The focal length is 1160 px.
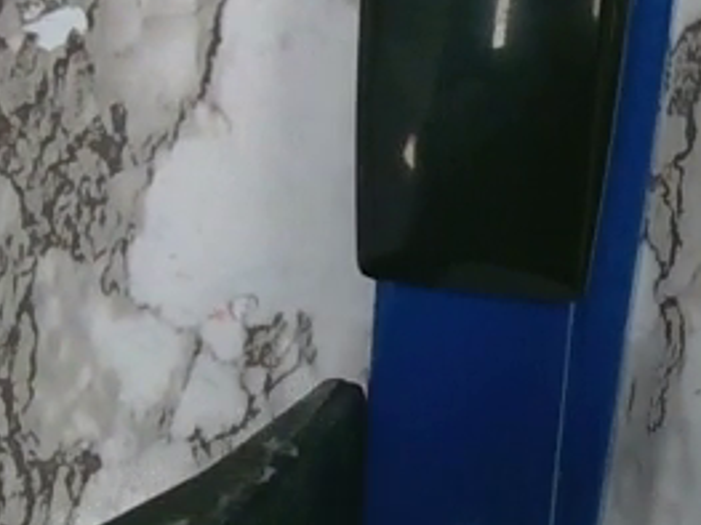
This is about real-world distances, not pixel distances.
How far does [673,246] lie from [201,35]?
0.255 feet

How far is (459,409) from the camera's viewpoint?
0.13 m

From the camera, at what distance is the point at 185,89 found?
0.603ft

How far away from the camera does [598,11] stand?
0.364 feet

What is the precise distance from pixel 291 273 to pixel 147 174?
0.03 m

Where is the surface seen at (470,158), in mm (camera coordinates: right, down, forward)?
(13, -11, 120)

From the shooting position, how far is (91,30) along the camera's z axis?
0.19m

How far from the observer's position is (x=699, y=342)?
0.17 m

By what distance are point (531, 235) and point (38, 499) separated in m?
0.11

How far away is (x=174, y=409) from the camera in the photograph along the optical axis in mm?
192

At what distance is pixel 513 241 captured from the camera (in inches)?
4.77

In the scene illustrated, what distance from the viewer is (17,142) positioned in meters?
0.19

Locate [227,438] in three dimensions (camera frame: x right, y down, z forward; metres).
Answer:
(-0.018, 0.028, 0.191)

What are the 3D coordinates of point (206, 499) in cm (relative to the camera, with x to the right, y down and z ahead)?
(-1.2, 2.1, 10.6)

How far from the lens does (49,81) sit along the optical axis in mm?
189

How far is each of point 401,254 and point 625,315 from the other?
0.103 feet
